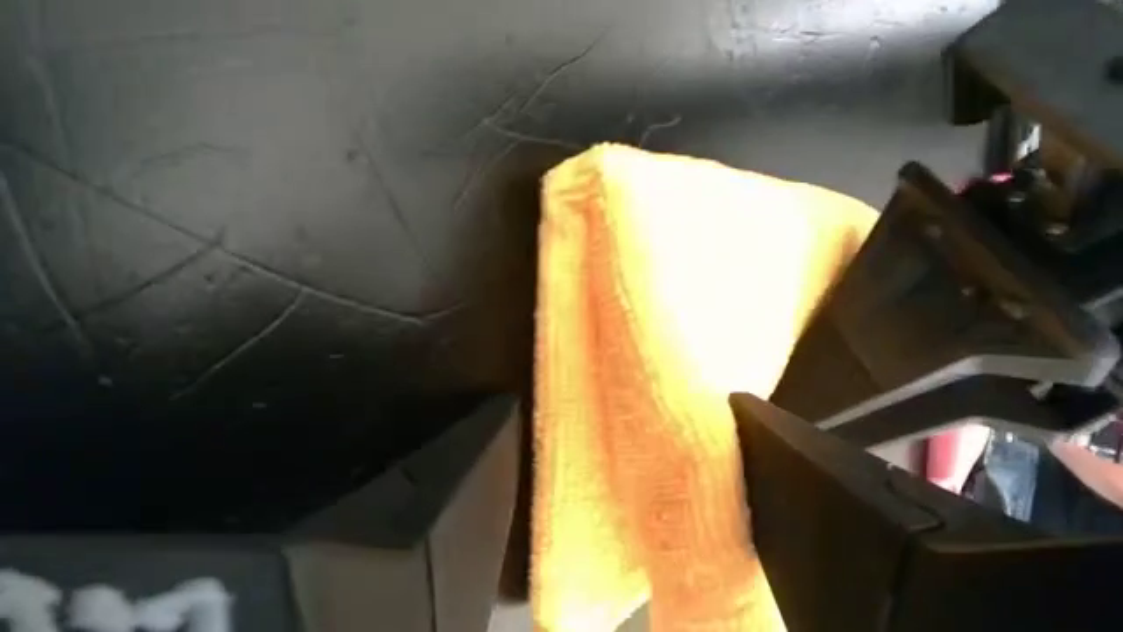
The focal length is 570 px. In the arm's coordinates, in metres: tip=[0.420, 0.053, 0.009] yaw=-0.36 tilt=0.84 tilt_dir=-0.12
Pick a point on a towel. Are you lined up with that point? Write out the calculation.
Towel: at (650, 316)
Going straight down, the gripper lands at: (620, 415)
Offset right in the image ≈ -0.002 m
Offset up in the image ≈ 0.020 m
Image right, in the arm's axes = (cos(yaw), sin(yaw)) = (cos(-0.36), sin(-0.36)) = (0.936, -0.352)
Image up, in the arm's axes = (-sin(yaw), cos(yaw)) = (0.352, 0.936)
Move = offset right · image right + offset up · image up = -0.002 · (0.936, -0.352) + 0.020 · (0.352, 0.936) = (0.005, 0.019) m
Target = tip + move = (0.420, 0.053) + (0.005, 0.019) = (0.425, 0.072) m
Length of the move = √(0.005² + 0.019²) = 0.01965 m
Lined up (within 0.02 m)? 0.01965 < 0.02, so yes
